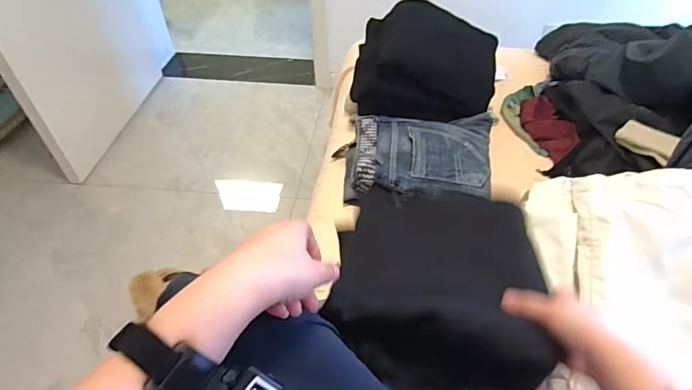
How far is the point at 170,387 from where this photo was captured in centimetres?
26.6

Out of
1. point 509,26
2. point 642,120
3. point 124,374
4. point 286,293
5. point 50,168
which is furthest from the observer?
point 509,26

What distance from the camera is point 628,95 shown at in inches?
38.98

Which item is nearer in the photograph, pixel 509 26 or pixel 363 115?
pixel 363 115

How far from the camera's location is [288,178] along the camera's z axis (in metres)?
1.718

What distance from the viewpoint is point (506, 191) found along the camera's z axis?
912mm

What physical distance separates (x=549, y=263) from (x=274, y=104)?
1.671 m

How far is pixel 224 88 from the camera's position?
7.270 feet

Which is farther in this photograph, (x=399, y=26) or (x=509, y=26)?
(x=509, y=26)

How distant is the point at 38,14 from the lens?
1501mm

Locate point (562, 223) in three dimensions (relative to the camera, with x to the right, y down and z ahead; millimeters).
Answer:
(323, 42, 625)

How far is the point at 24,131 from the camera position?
193.0cm

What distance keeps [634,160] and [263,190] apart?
1.156 metres

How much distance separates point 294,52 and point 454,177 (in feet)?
6.506

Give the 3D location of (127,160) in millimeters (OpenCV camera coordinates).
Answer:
(-867, -133, 1841)

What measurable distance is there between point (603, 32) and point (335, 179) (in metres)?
0.880

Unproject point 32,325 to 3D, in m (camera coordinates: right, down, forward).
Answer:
(-0.928, 0.393, 1.353)

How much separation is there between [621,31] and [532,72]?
9.60 inches

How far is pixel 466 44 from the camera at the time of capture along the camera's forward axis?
3.698 feet

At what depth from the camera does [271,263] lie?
320 mm

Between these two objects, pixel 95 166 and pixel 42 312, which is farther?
pixel 95 166

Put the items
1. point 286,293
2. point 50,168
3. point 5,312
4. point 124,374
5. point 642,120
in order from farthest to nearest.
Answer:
1. point 50,168
2. point 5,312
3. point 642,120
4. point 286,293
5. point 124,374

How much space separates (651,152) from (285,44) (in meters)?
2.223
